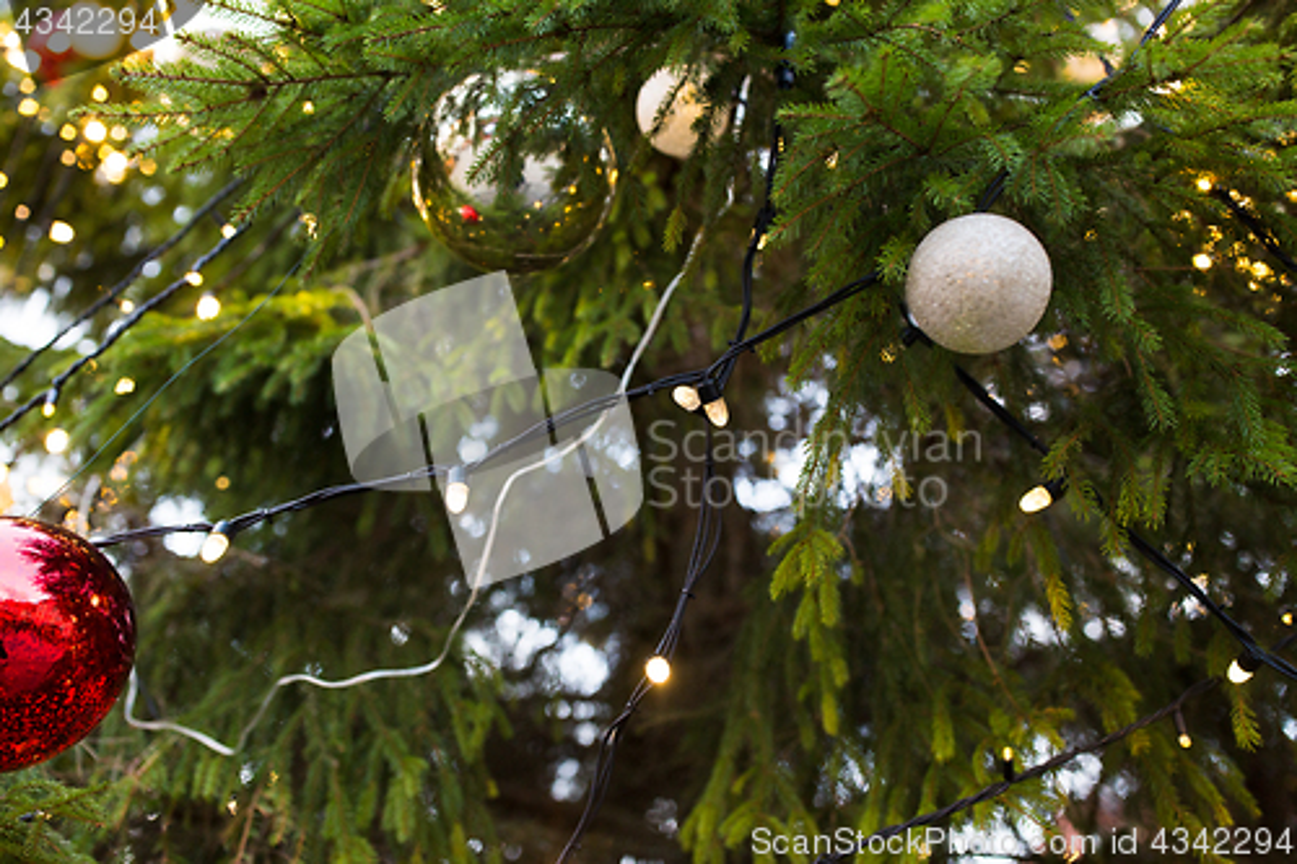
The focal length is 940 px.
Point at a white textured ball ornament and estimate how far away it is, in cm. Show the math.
Location: (979, 284)
Edge pixels: (911, 310), (1049, 258)
Apparent size = √((1049 − 911)² + (310 − 258)²) = 147 px
Real size ≈ 7.2 cm
Depth = focal length × real size / apparent size = 940 × 7.2 / 147 = 46.0 cm
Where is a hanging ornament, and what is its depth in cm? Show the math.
Location: (507, 182)
Edge pixels: (431, 123), (597, 229)
Apparent size = √((597 − 431)² + (229 − 123)²) = 197 px
Real size ≈ 13.0 cm
Depth = focal length × real size / apparent size = 940 × 13.0 / 197 = 62.0 cm
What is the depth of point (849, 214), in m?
0.52
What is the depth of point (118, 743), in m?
0.91
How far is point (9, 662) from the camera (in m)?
0.47
